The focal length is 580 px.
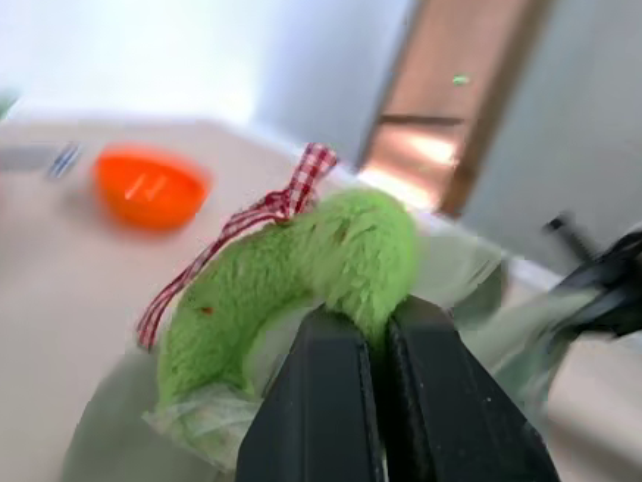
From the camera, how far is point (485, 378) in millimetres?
68

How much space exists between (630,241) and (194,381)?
0.907ft

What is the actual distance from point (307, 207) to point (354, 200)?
2.0 cm

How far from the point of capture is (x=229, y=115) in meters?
1.01

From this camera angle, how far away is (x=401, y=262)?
0.09 meters

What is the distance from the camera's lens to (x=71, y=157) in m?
0.60

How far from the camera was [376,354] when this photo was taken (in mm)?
80

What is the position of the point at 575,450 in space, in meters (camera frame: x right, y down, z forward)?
(0.197, 0.162, 0.436)

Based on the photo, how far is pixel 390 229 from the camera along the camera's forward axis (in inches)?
3.75

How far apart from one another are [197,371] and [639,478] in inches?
17.37

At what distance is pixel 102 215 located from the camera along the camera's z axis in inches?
20.43

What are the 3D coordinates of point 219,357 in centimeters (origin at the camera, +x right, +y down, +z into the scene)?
(-2.1, 2.5, 12.1)

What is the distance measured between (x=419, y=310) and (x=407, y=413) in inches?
0.87

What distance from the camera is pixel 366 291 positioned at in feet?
0.28

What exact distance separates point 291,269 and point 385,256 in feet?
0.08

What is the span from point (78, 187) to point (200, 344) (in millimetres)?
481

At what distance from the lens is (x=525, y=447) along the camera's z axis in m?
0.06

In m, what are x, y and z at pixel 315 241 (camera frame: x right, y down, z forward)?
(-0.001, 0.000, 0.104)
